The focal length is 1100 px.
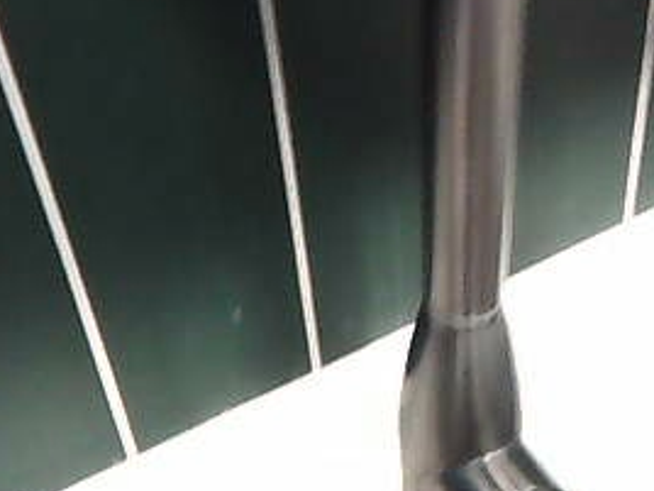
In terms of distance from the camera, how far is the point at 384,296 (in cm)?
42.7

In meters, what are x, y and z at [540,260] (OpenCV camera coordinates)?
(0.090, 0.006, 0.467)

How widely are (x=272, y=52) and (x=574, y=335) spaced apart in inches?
8.58

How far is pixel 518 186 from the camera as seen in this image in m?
0.43

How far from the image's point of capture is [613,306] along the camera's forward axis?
0.49m

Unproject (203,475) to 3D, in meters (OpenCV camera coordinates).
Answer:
(-0.047, 0.087, 0.414)

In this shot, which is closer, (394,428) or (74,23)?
(74,23)

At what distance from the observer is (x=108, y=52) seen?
1.027 ft

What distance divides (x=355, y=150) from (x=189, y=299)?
0.249 feet

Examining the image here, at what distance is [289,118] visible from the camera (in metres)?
0.36

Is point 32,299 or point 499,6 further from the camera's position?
point 32,299

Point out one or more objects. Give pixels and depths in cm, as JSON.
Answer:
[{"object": "faucet", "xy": [481, 120], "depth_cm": 27.7}]

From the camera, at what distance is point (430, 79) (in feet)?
0.91

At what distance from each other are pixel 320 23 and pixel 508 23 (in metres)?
0.09

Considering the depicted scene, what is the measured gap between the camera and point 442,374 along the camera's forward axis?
0.33m

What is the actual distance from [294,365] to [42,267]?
0.381ft

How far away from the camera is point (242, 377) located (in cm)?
40.9

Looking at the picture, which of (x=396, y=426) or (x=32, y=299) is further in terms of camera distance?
(x=396, y=426)
